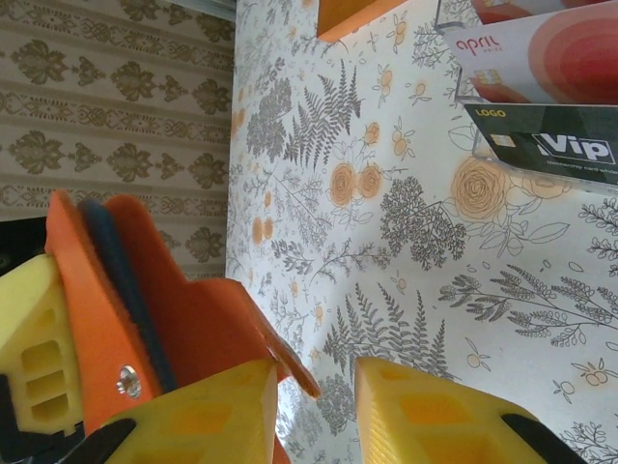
By my estimate, point <600, 218> is 17 centimeters from the camera.
Of the two, point <24, 424> and point <296, 398>, the farther is point <296, 398>.
Relative to the camera, point <249, 433> sits at a depth of 6 centimeters.
The camera sees point <103, 411> at a depth of 12 centimeters.
In this image, the depth of point <333, 380> is roughly 36 centimeters.
